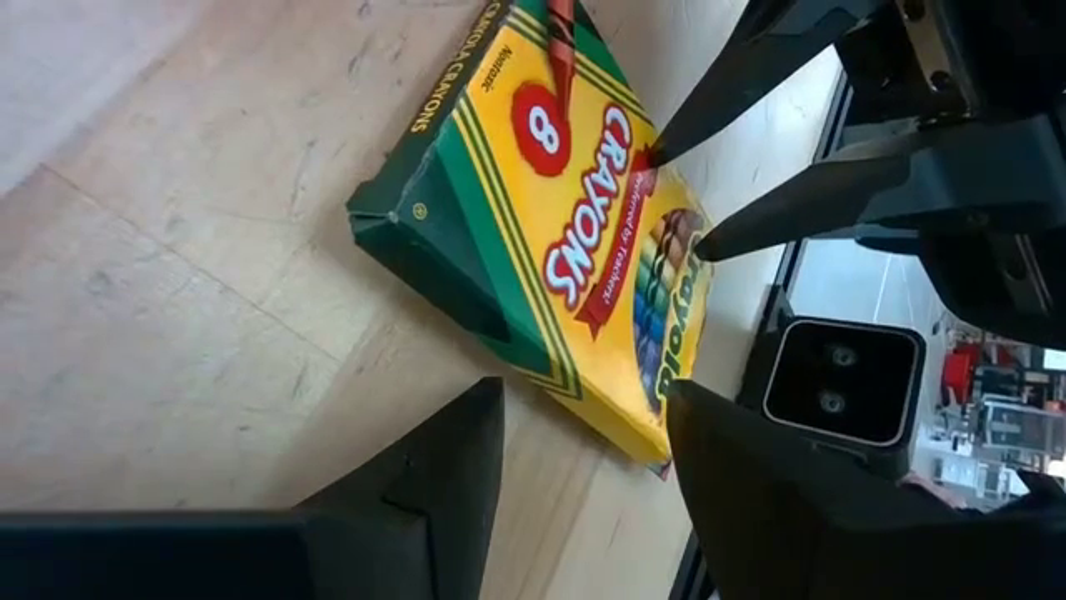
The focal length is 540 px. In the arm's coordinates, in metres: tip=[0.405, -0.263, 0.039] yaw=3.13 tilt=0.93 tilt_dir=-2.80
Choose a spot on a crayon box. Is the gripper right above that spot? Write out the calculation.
Crayon box: pixel (517, 210)
Going straight down, the gripper lands at: (587, 397)
Error right in the picture ≈ -0.019 m
Error up in the picture ≈ 0.036 m
Picture right, in the arm's axes = (cos(yaw), sin(yaw)) = (cos(3.13), sin(3.13)) = (-1.000, 0.012)
Picture up, in the arm's axes = (-sin(yaw), cos(yaw)) = (-0.012, -1.000)
Move = error right * picture right + error up * picture up = -0.019 * (-1.000, 0.012) + 0.036 * (-0.012, -1.000) = (0.019, -0.036) m
New position = tip + move = (0.405, -0.263) + (0.019, -0.036) = (0.424, -0.299) m
Distance to move = sqrt(0.019^2 + (-0.036)^2) = 0.041 m
Lined up (within 0.02 m)? 0.041 >= 0.02, so no
